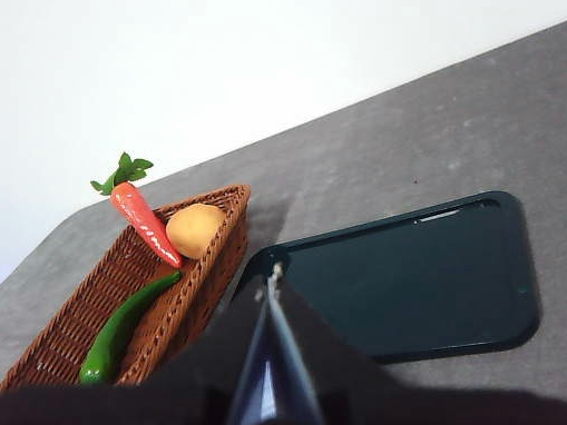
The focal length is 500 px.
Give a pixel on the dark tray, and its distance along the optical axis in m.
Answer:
[427, 289], 0.389 m

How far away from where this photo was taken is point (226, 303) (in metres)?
0.512

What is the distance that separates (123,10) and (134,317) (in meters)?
0.497

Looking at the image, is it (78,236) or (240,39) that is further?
(78,236)

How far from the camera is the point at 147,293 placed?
1.787 ft

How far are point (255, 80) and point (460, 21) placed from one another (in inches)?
12.12

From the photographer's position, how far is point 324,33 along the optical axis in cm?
72.0

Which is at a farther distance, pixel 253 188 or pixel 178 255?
pixel 253 188

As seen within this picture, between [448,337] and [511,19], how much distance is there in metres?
0.495

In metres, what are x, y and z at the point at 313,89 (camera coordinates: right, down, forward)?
(0.047, -0.193, 0.780)

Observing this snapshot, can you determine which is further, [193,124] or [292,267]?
[193,124]

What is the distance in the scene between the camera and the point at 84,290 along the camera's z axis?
554mm

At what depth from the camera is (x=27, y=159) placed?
1.001 metres

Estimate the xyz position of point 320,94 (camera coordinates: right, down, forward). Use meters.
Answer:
(0.058, -0.187, 0.783)

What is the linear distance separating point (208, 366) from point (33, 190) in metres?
1.100

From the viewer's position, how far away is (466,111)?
1.919ft

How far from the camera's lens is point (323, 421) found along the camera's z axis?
7.1 cm

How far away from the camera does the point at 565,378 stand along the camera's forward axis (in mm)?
291
